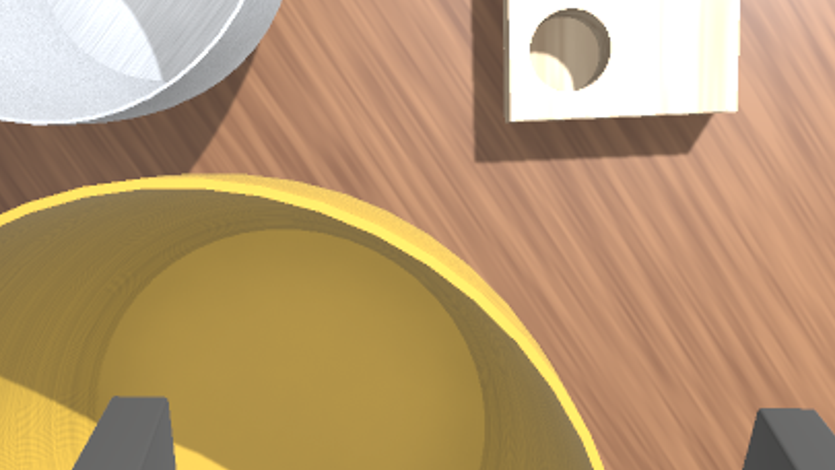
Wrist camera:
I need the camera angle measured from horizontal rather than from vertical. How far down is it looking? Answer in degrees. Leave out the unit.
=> 84
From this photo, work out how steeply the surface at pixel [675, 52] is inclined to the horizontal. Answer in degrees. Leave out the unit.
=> 0
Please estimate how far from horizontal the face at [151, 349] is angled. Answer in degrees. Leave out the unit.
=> 0
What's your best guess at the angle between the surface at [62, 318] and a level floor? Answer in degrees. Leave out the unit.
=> 74
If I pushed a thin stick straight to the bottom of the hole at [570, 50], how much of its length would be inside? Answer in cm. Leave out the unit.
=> 2.4
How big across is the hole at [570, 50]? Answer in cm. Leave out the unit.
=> 2.9
